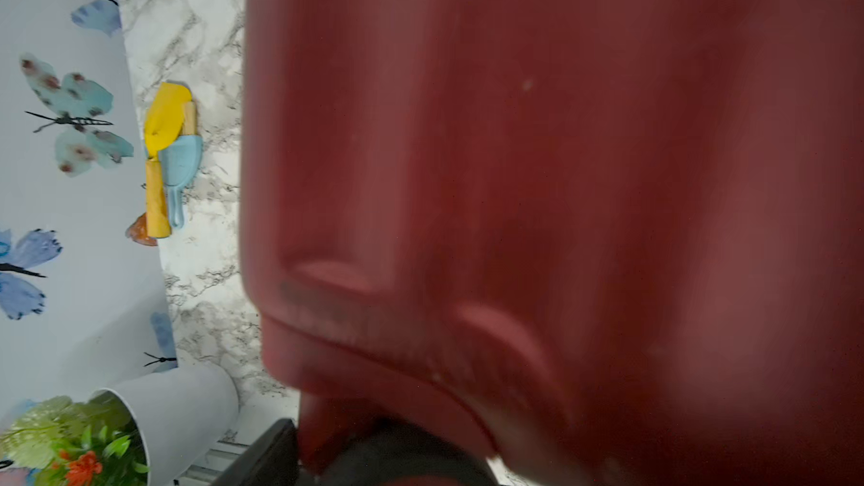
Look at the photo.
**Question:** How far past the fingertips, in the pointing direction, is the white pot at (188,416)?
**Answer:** about 19.2 centimeters

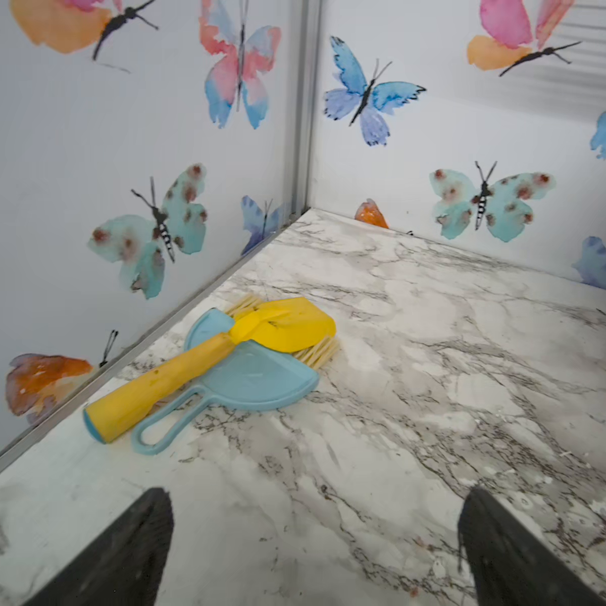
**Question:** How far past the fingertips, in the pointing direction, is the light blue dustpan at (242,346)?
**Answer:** about 18.2 centimeters

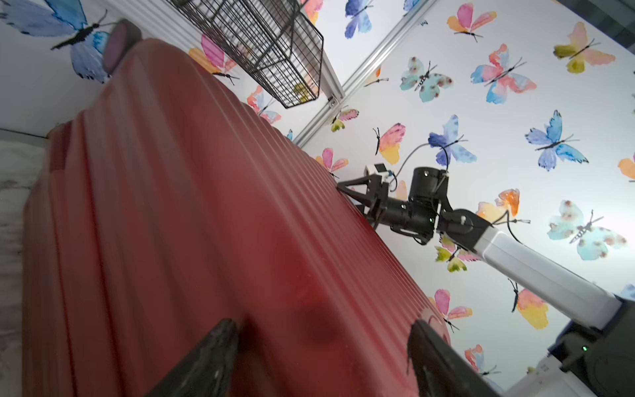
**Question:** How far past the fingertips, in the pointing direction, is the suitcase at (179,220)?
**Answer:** about 4.5 centimeters

